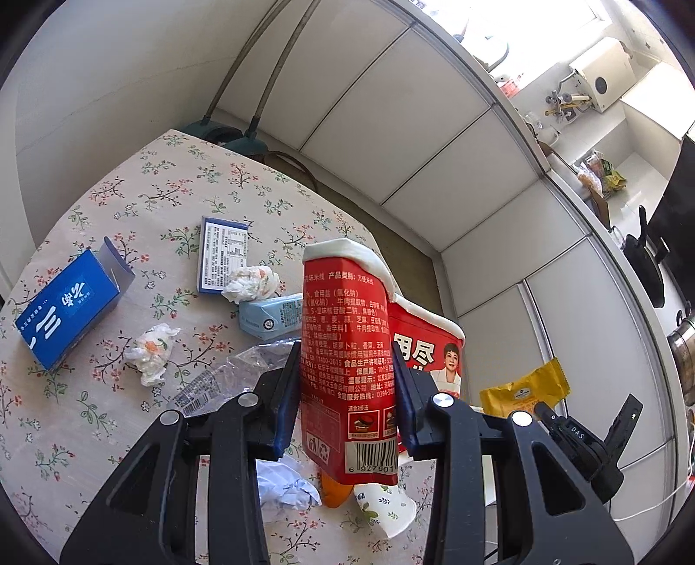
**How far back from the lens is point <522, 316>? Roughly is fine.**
78 centimetres

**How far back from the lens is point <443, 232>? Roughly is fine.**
118 centimetres

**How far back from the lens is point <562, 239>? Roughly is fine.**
73 centimetres

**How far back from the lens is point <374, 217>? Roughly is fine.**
118 centimetres

